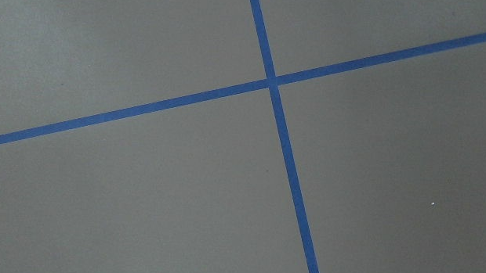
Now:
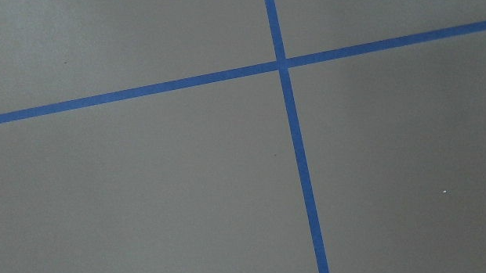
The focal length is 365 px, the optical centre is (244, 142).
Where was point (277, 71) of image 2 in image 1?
[267, 89]
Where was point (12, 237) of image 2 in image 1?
[12, 255]
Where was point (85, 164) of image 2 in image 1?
[82, 183]
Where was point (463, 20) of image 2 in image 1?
[447, 36]
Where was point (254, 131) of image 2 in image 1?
[246, 148]
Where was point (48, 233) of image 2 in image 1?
[48, 250]
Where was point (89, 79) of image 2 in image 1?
[86, 99]
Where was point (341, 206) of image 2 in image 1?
[332, 219]
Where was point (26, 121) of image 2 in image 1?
[25, 142]
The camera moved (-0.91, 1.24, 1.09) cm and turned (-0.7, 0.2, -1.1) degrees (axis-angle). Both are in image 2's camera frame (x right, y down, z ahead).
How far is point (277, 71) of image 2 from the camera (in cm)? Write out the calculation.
Match in image 1: (267, 89)
Lens distortion: small
With the camera's turn undone = (267, 89) rotated by (0.7, -0.2, 1.1) degrees = (267, 85)
Shift in y = 85 − 71 = 14 px
Pixels from centre = 85 − 142 = -57 px
Depth = (focal length × move down − pixels from centre × move ahead) / shift = (365 × 1.24 − (-57) × 1.09) / 14 = (452.6 − (-62.13)) / 14 = 514.73 / 14 = 36.8 cm
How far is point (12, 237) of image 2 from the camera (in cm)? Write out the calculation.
Match in image 1: (12, 255)
Lens distortion: small
With the camera's turn undone = (12, 255) rotated by (0.7, -0.2, 1.1) degrees = (9, 246)
Shift in y = 246 − 237 = 9 px, too small to triangulate
Depth ≈ 37.4 cm
